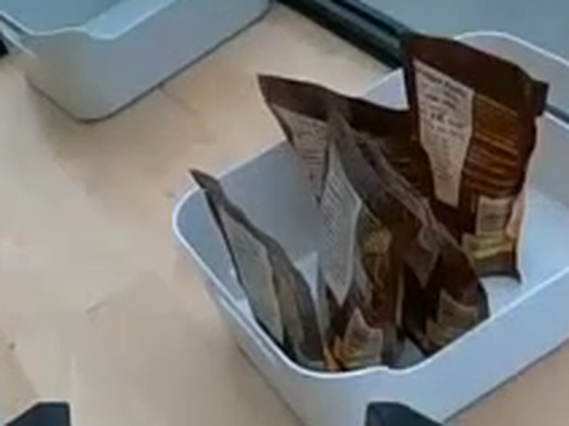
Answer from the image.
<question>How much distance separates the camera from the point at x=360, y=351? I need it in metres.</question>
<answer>0.39</answer>
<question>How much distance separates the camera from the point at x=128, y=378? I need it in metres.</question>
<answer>0.45</answer>
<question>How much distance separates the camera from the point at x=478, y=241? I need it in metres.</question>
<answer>0.43</answer>
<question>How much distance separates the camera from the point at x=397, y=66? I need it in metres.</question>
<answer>0.59</answer>
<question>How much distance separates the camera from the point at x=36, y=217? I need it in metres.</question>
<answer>0.56</answer>
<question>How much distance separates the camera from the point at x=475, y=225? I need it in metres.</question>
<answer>0.43</answer>
